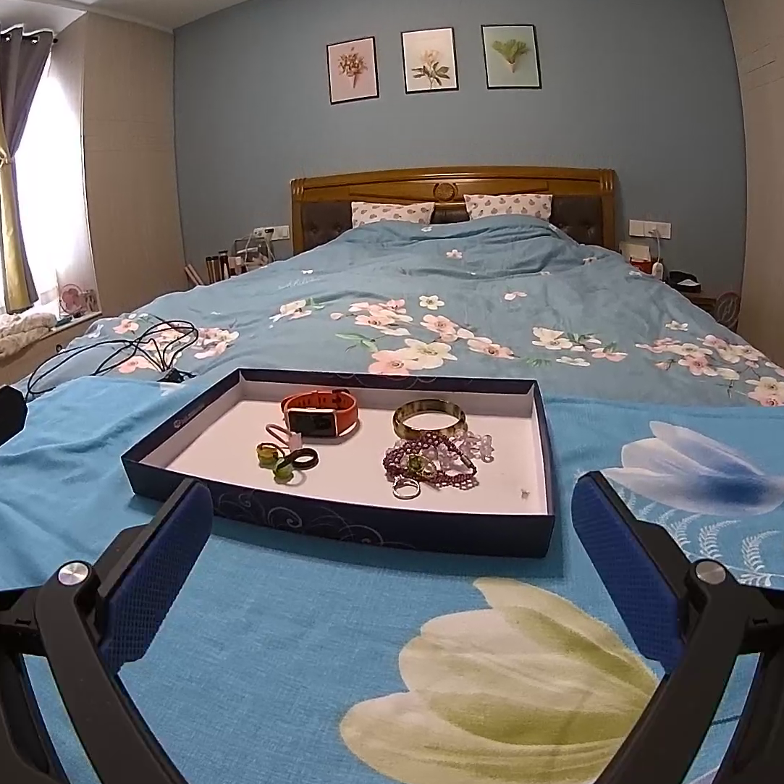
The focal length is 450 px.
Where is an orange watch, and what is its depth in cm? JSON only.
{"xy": [321, 412], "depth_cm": 36.0}
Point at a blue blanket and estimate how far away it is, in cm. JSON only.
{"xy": [315, 639], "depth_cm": 18.2}
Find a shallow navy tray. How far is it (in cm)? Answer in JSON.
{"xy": [372, 528], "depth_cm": 24.1}
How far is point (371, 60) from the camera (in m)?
2.126
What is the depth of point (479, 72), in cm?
201.1
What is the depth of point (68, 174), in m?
1.949
